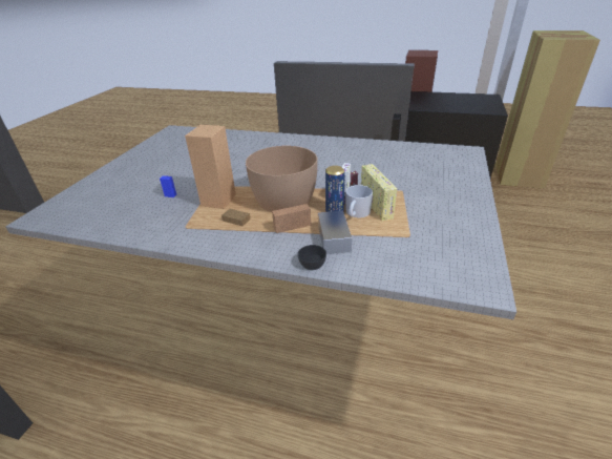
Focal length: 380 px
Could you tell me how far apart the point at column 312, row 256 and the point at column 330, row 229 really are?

8.5cm

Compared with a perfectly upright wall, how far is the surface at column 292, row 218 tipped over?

1 degree

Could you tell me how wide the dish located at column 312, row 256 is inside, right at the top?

6.6cm

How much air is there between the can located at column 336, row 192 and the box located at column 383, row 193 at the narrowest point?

8.2cm

